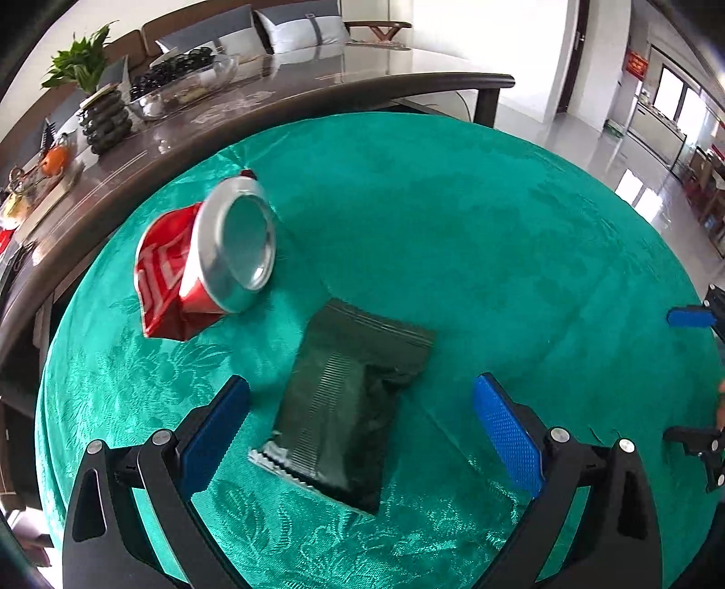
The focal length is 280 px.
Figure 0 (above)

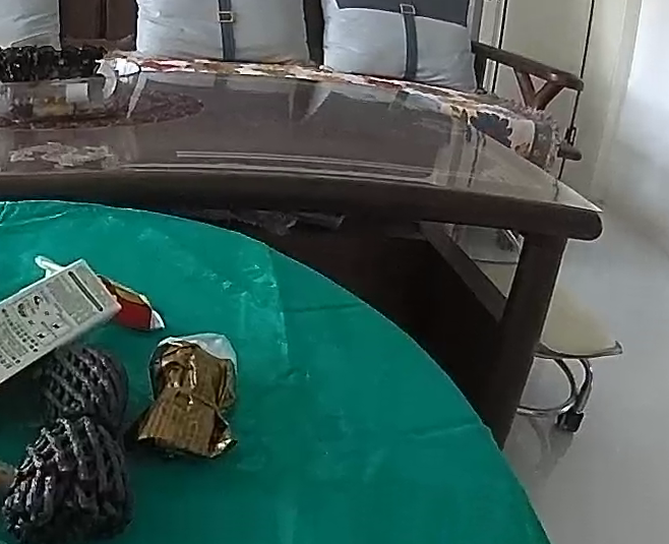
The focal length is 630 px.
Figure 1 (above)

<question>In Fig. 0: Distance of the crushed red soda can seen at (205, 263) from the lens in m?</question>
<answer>0.094 m.</answer>
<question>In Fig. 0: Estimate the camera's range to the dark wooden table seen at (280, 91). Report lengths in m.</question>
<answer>0.277 m.</answer>
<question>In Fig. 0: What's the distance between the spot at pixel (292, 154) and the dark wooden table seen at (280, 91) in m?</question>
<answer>0.163 m.</answer>
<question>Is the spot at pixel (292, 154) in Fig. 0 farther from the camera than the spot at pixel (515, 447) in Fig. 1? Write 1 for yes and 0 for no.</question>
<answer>0</answer>
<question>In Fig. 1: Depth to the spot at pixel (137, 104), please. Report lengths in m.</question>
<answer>0.908 m.</answer>
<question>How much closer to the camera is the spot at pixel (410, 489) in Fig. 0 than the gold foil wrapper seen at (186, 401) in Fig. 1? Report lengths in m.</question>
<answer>0.214 m.</answer>
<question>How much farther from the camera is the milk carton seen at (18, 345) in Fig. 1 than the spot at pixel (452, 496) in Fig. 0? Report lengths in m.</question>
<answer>0.201 m.</answer>
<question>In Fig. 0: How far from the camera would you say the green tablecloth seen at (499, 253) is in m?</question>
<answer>0.153 m.</answer>
